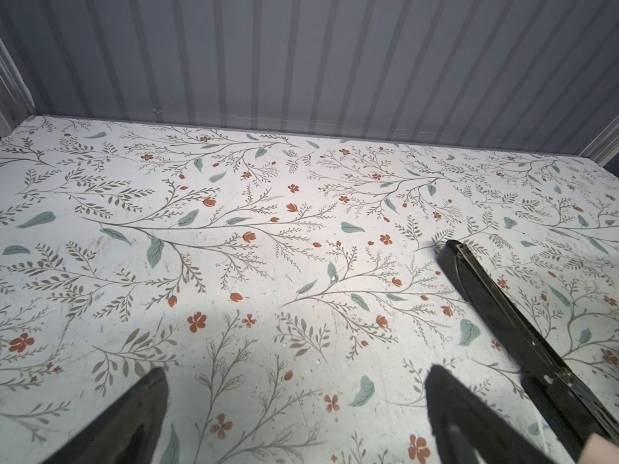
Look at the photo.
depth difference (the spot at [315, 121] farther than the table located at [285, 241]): 8.3 in
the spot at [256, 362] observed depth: 8.5 in
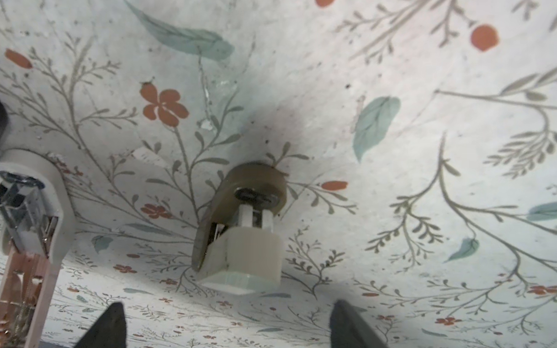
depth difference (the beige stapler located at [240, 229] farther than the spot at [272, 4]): 1.4 in
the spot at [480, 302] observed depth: 9.6 in
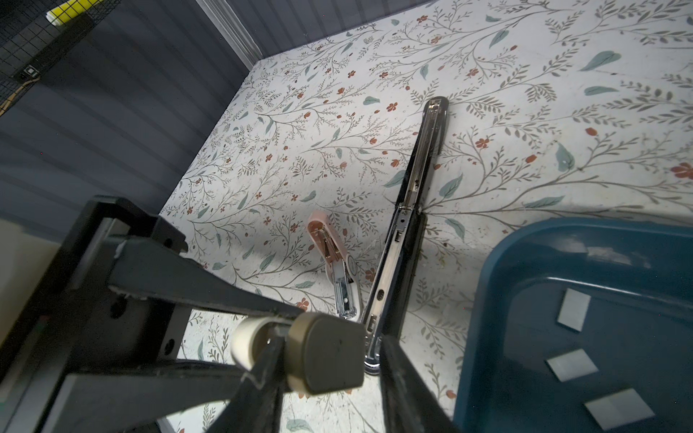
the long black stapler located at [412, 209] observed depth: 9.5 in
